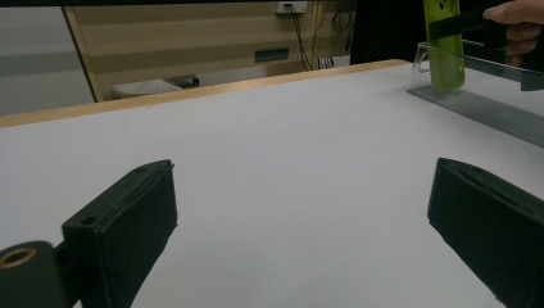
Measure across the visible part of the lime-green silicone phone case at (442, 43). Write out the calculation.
Physical span ≈ 4.4 cm
Endpoints: (429, 45), (461, 42)
Span in pixels = sqrt((461 - 429)^2 + (45 - 42)^2) = 32 px
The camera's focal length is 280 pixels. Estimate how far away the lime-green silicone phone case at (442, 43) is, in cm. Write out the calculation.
Depth = focal length * physical span / span in pixels = 280 * 4.4 / 32 = 38.5 cm
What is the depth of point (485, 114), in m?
0.350
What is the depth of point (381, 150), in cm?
29.3
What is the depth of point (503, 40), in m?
0.332
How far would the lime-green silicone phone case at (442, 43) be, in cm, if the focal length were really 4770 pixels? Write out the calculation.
Depth = focal length * physical span / span in pixels = 4770 * 4.4 / 32 = 655.9 cm
